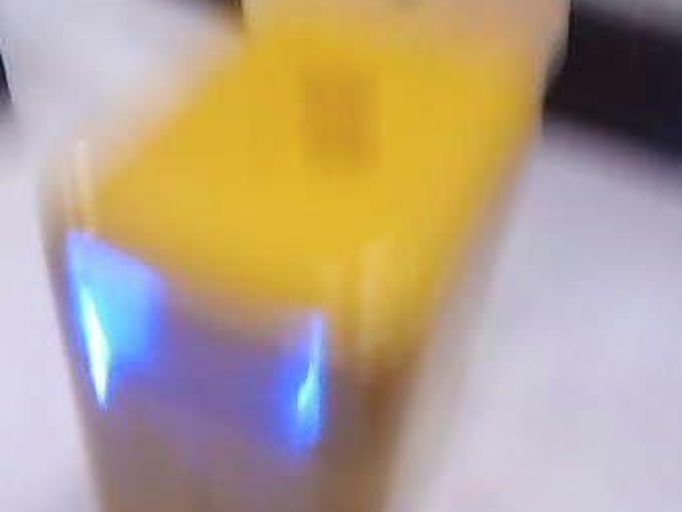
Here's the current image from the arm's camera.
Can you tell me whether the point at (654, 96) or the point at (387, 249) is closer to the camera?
The point at (387, 249) is closer.

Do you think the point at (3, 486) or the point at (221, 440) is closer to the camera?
The closer one is the point at (221, 440).

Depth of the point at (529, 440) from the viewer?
The depth is 263mm.

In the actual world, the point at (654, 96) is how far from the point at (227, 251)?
Around 264mm, point to point.

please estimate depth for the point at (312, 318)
About 120mm from the camera.

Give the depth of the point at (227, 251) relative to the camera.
About 122mm.

